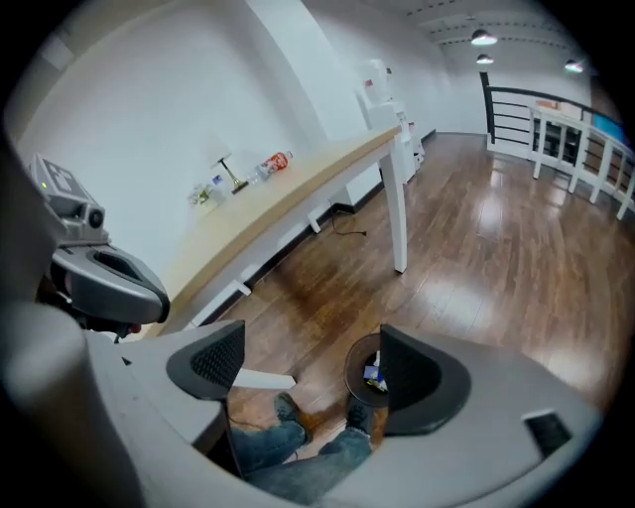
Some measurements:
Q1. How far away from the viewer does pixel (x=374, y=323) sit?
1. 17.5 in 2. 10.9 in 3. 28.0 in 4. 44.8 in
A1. 3

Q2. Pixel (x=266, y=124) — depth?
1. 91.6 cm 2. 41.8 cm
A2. 1

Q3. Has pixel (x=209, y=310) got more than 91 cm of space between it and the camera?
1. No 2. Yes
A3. 2

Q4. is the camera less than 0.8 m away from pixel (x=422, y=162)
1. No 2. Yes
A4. 1

